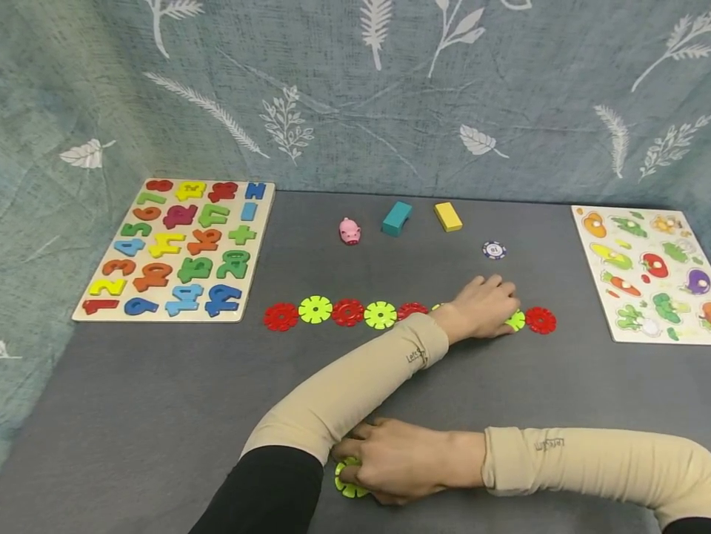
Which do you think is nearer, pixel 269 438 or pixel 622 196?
pixel 269 438

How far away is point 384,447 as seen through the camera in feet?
1.193

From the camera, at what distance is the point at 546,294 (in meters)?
0.552

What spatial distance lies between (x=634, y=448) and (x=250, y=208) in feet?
2.046

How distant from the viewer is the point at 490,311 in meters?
0.451

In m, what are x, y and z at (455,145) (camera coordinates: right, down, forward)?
(0.163, -0.221, 0.580)

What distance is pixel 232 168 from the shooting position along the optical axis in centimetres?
66.6

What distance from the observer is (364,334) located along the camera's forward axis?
533mm

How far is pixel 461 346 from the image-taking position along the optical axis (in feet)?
1.702

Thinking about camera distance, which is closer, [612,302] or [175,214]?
[612,302]

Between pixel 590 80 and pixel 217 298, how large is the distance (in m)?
0.624

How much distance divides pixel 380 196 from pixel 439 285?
0.227m

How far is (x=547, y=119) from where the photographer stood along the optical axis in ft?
1.725

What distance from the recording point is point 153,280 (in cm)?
57.6

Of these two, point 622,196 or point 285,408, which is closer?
point 285,408

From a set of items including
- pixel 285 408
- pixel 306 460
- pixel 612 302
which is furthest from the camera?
pixel 612 302

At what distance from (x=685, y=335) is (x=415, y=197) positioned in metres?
0.504

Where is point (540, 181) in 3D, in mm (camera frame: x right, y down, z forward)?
(339, -174, 632)

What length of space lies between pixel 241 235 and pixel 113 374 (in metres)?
0.262

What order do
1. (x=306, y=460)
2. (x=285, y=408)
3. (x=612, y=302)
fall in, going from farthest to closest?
(x=612, y=302) → (x=285, y=408) → (x=306, y=460)

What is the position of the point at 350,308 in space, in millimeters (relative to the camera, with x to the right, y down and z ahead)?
(-6, 68, 551)

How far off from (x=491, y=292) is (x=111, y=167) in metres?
0.592

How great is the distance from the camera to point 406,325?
408mm
